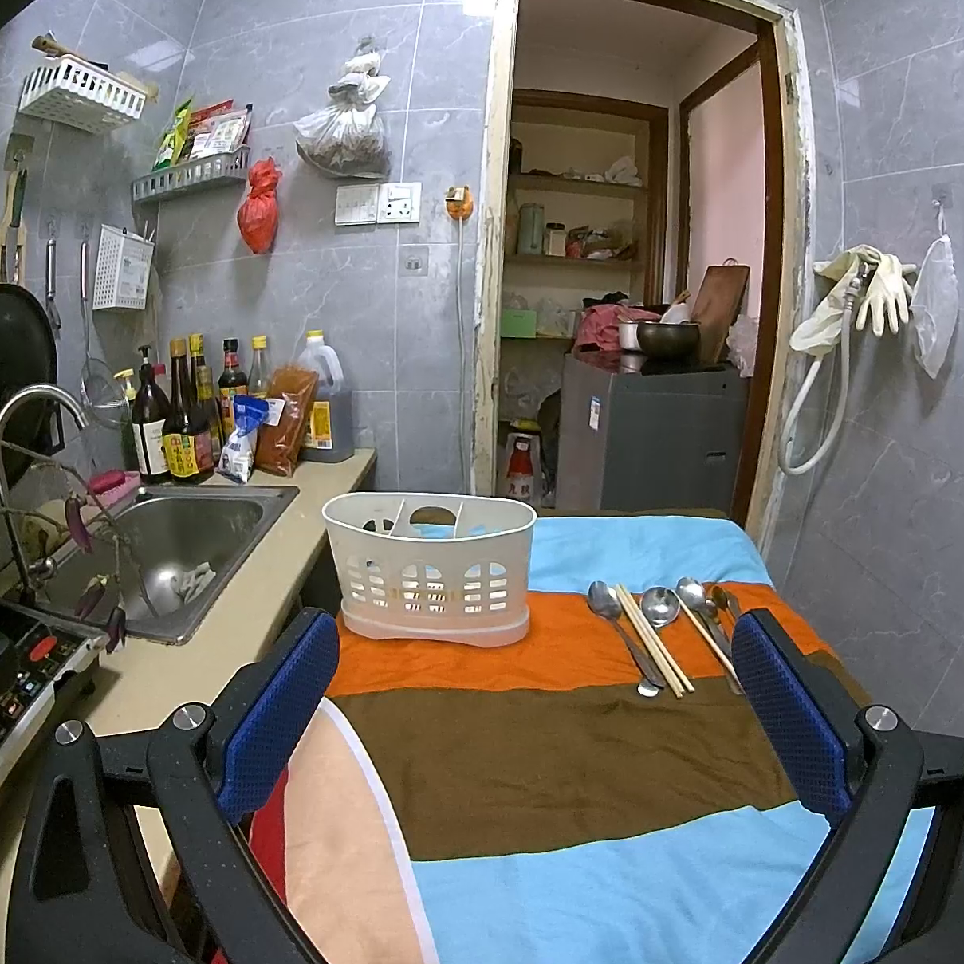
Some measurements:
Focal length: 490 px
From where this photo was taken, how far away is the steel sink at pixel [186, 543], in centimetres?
About 71.2 centimetres

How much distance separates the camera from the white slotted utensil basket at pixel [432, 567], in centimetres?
About 39.2 centimetres

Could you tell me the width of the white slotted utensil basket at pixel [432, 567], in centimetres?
About 17.4 centimetres

